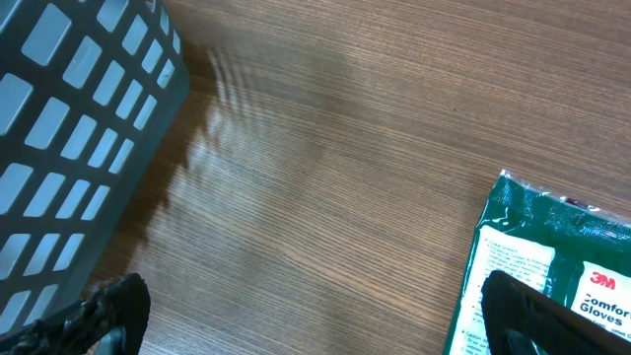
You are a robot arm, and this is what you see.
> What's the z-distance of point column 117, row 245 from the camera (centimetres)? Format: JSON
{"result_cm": 27}
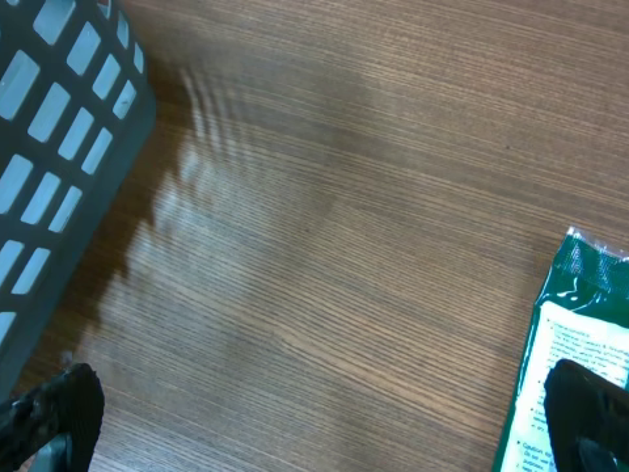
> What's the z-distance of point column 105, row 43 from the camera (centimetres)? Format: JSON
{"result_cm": 22}
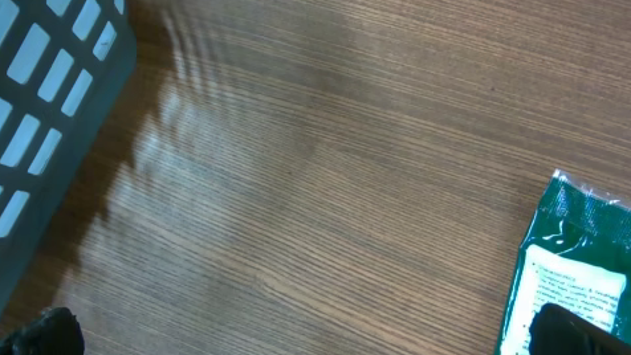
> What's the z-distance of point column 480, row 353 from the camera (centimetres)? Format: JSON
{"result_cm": 24}
